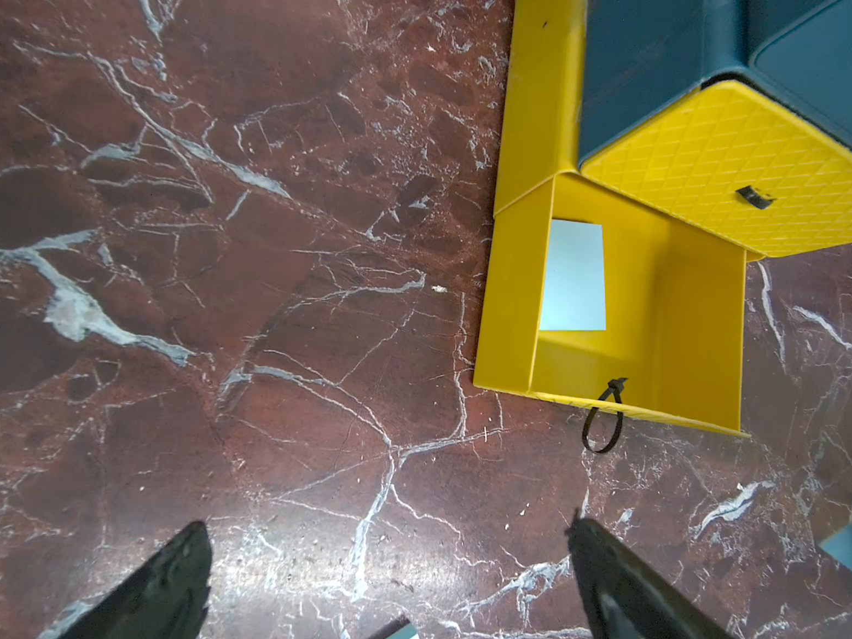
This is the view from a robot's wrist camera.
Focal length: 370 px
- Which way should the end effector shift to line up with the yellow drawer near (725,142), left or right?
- right
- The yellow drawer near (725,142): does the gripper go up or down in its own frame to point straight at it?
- up
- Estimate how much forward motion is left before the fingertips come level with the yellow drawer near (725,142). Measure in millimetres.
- 120 mm
